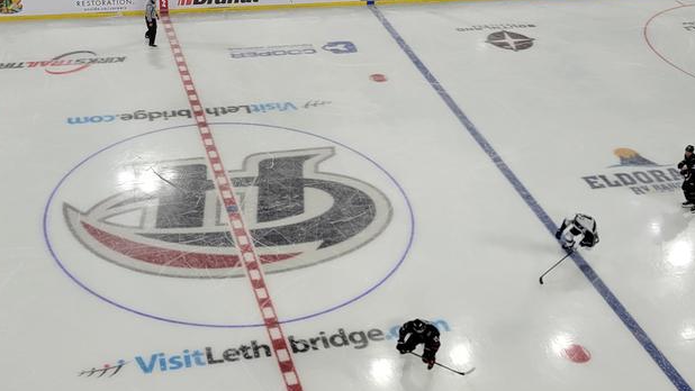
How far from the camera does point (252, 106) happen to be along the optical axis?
50.9 ft

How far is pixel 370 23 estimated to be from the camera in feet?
66.5

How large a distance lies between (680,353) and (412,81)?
8.58 meters

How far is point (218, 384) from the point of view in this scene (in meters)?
9.18

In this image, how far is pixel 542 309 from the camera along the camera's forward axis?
10.8 m

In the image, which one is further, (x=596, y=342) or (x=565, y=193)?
(x=565, y=193)

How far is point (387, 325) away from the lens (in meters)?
10.2

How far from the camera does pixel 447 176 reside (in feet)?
44.4

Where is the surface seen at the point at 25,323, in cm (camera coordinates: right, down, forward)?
(-400, 158, 975)

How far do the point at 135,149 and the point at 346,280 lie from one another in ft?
16.1

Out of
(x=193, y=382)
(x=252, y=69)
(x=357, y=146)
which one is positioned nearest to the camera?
(x=193, y=382)

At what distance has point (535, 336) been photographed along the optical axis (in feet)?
33.9

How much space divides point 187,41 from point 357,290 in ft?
32.2

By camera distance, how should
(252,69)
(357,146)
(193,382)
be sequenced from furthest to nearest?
(252,69), (357,146), (193,382)

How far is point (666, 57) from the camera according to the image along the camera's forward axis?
1906 centimetres

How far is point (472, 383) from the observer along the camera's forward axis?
9.53 metres

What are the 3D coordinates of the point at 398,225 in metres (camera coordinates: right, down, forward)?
(0.77, 0.45, 12.16)

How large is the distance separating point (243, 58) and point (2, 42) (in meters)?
5.46

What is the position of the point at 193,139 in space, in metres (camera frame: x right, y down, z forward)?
(-2.73, -0.99, 14.08)

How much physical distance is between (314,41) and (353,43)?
936 mm

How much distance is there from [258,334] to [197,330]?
759mm

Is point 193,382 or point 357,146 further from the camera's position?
point 357,146
